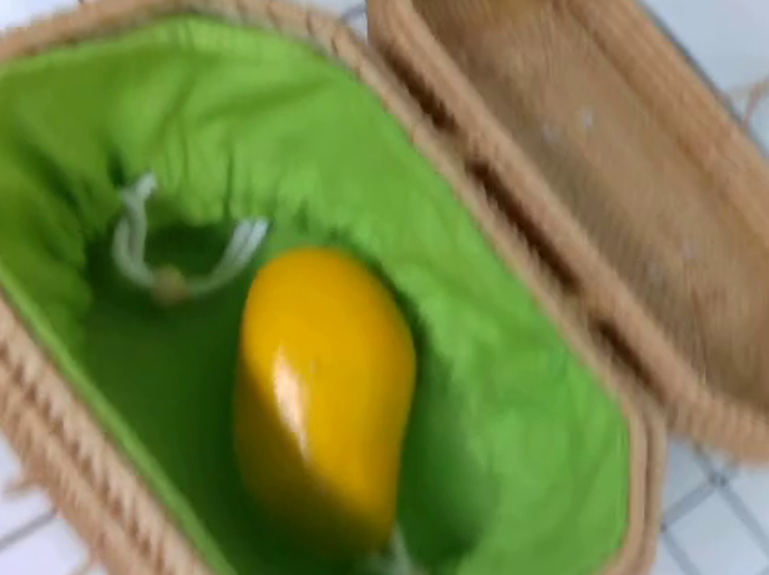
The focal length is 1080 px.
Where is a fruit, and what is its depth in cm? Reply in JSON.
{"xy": [324, 389], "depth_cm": 37.1}
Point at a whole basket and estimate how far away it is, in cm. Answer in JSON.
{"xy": [71, 407], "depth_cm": 31.4}
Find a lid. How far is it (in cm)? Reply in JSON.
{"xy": [630, 188], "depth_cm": 55.1}
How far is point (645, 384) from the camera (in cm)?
43.1
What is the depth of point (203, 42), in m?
0.395
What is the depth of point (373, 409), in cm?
38.0
